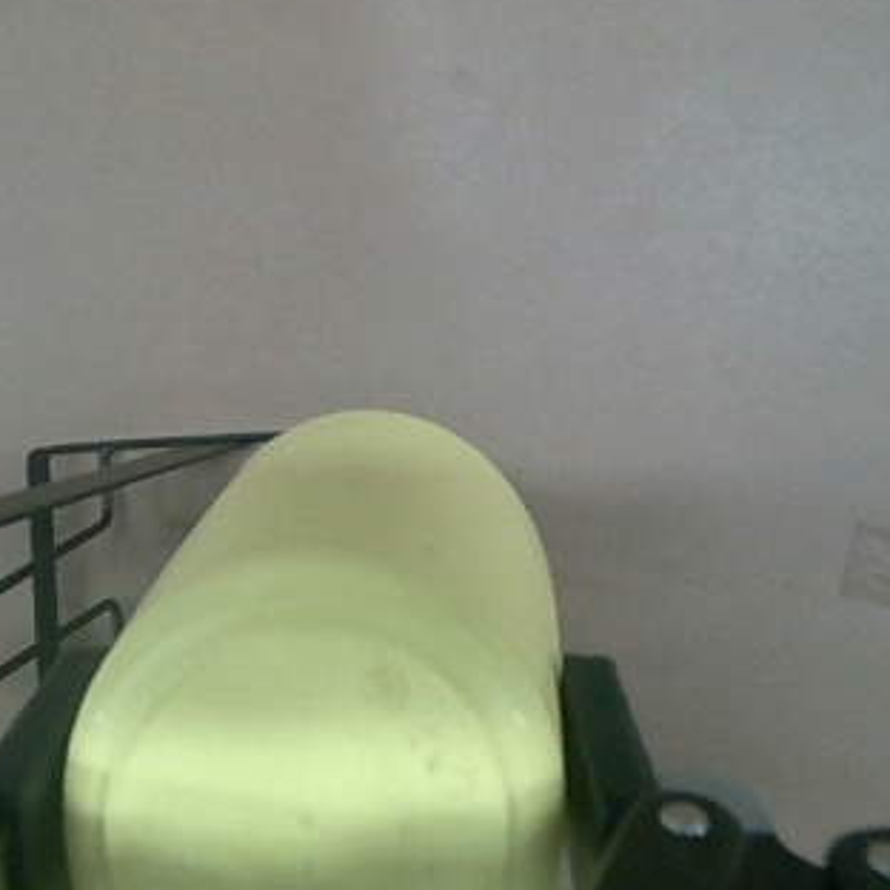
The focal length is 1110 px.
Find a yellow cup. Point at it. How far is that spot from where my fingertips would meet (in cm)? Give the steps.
Where the fingertips would meet: pixel (345, 705), depth ~ 16.4 cm
Yellow cup: pixel (312, 797), depth ~ 12.0 cm
Ahead = object depth - fingertip depth = 12.0 - 16.4 = -4.4 cm
Right of the fingertips ~ -0.1 cm
Down from the fingertips ~ -0.6 cm
Total distance = sqrt(ahead**2 + right**2 + down**2) = sqrt((-4.4)**2 + (-0.1)**2 + (-0.6)**2) = 4.4 cm
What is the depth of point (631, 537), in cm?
34.0
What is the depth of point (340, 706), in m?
0.121
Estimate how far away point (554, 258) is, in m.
0.347
